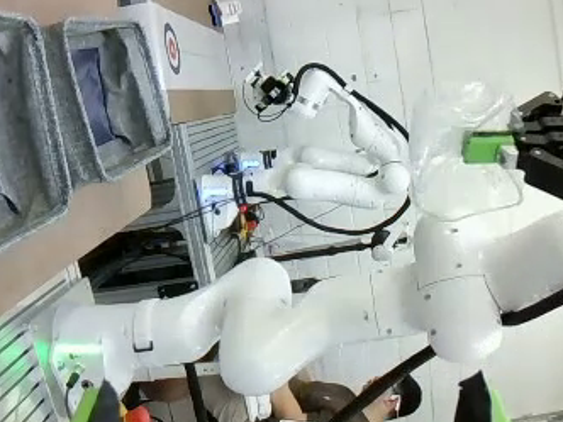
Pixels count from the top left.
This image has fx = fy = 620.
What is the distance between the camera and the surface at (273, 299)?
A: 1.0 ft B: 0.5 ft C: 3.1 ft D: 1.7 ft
C

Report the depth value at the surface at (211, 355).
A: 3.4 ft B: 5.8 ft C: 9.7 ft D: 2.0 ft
A

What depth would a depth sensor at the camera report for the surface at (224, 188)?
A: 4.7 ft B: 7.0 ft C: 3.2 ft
B

